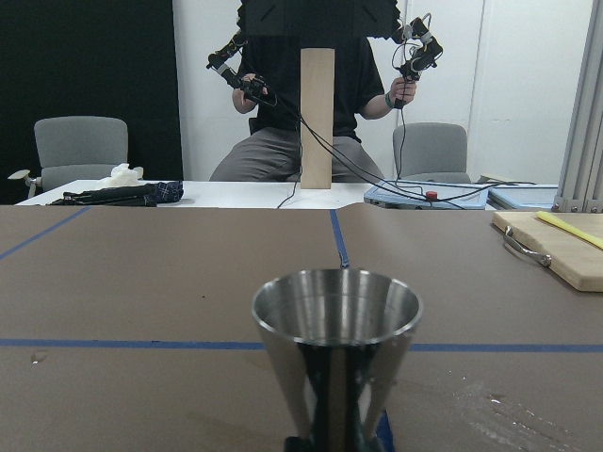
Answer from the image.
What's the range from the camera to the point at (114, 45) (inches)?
Depth: 88.1 in.
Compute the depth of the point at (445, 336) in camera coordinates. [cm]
Estimated at 36.0 cm.
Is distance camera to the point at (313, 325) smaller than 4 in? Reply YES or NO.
NO.
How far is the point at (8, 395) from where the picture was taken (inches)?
Depth: 11.3 in.
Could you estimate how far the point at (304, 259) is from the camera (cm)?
Approximately 51.8 cm.
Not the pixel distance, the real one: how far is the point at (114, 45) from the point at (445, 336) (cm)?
Straight line: 239.6 cm.
